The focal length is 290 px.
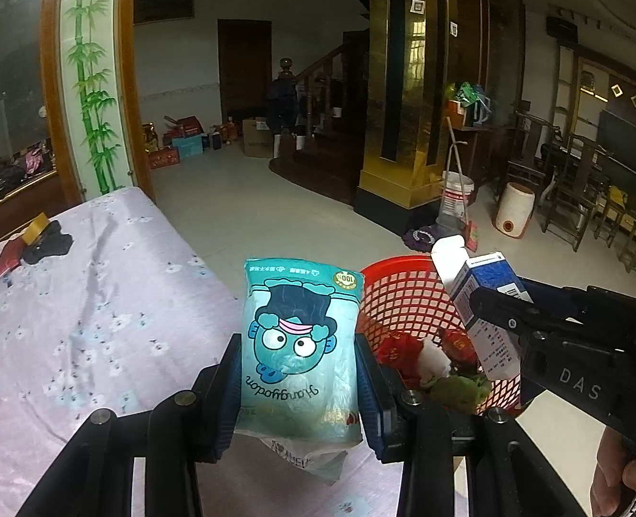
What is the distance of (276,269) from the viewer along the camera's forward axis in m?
0.12

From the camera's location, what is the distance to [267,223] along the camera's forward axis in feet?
6.66

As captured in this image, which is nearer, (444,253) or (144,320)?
(444,253)

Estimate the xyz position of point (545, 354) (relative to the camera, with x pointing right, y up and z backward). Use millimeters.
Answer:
(92, -37, -87)

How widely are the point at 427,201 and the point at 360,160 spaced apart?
0.74m

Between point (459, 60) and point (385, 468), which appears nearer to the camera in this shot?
point (385, 468)

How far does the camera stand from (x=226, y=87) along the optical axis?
3855 millimetres

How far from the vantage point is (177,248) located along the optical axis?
379mm

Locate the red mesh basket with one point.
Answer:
[403, 292]

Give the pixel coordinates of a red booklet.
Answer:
[7,254]

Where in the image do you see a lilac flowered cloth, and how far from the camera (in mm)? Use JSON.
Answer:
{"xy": [79, 311], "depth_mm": 265}

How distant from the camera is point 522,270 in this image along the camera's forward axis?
1.69m

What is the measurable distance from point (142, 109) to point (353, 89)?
9.333 feet

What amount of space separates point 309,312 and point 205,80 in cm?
470.4

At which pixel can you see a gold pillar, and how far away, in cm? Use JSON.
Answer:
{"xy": [403, 92], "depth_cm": 151.6}

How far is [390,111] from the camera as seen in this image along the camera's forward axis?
1.65 metres

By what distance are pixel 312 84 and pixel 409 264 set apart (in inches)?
117.40

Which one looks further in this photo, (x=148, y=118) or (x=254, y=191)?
(x=148, y=118)

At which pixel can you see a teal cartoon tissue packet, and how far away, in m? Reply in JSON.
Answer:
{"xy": [301, 345], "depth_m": 0.099}

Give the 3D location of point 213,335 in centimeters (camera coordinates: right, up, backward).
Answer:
(-9.6, -7.0, -25.2)

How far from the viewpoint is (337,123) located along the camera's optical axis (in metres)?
2.97

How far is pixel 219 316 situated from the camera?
0.27 m
